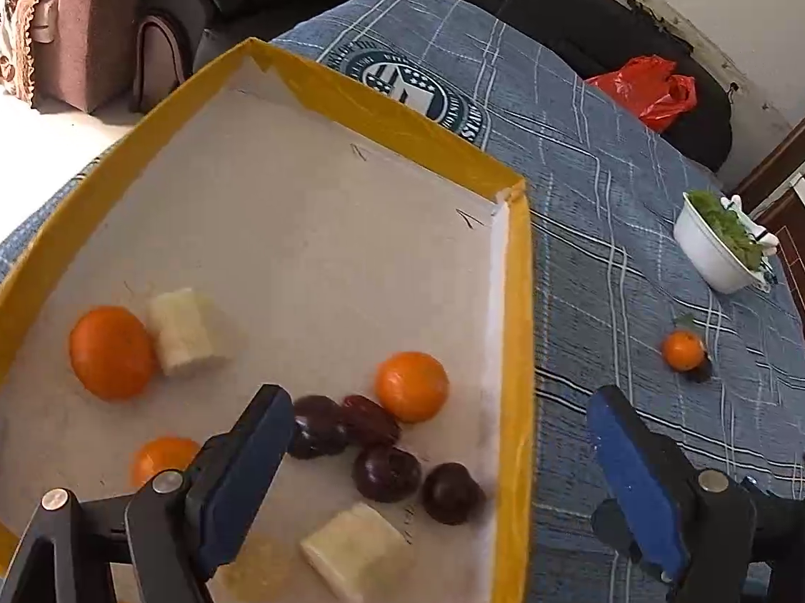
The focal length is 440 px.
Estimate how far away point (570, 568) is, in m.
0.198
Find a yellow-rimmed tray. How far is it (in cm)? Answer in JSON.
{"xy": [373, 236], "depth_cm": 26.8}
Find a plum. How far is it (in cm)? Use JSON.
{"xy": [385, 474], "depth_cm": 16.5}
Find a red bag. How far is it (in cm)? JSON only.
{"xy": [647, 85], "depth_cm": 105.6}
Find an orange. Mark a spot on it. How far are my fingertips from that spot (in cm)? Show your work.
Where the fingertips would meet: at (440, 384), depth: about 13.1 cm
Orange: at (413, 384), depth: about 19.5 cm
Ahead = object depth - fingertip depth = 19.5 - 13.1 = 6.4 cm
Right of the fingertips: about -1.2 cm
Down from the fingertips: about 1.7 cm
Straight-line distance = sqrt(ahead^2 + right^2 + down^2) = sqrt(6.4^2 + (-1.2)^2 + 1.7^2) = 6.7 cm
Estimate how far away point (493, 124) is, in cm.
41.2
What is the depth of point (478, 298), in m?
0.282
